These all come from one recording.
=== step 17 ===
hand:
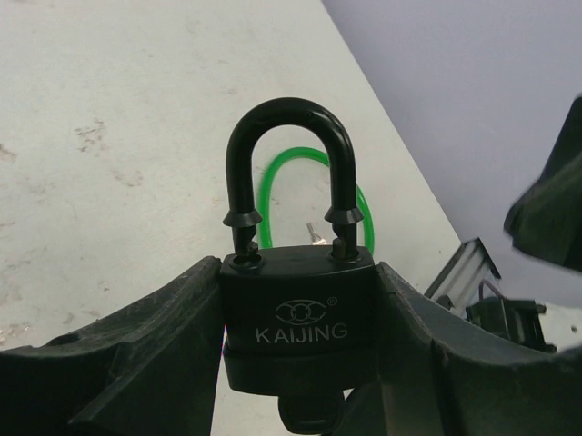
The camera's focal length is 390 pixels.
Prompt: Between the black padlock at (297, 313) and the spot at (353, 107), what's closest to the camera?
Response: black padlock at (297, 313)

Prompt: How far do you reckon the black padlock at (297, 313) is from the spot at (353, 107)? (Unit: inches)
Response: 22.7

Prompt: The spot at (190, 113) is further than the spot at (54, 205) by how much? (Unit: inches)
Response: 4.7

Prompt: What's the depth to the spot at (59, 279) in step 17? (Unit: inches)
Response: 11.7

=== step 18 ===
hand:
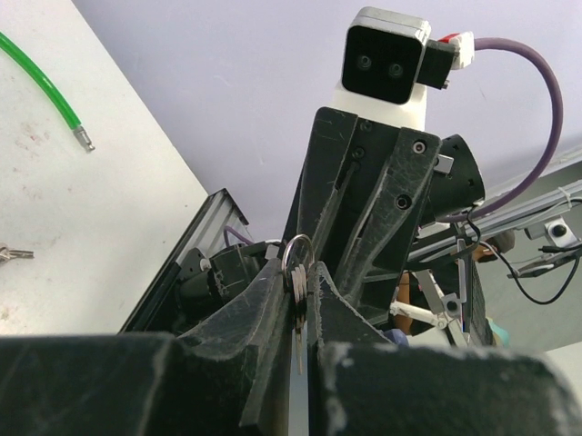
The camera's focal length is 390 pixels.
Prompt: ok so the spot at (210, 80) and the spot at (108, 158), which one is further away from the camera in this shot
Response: spot at (210, 80)

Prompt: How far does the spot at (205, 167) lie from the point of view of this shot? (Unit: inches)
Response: 31.3

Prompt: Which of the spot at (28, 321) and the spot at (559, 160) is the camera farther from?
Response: spot at (559, 160)

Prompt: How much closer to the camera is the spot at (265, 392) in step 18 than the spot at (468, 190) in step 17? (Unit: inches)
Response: 25.8

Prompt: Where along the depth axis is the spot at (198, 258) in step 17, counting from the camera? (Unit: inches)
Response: 14.7

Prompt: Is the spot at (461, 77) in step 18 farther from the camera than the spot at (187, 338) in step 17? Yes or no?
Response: yes

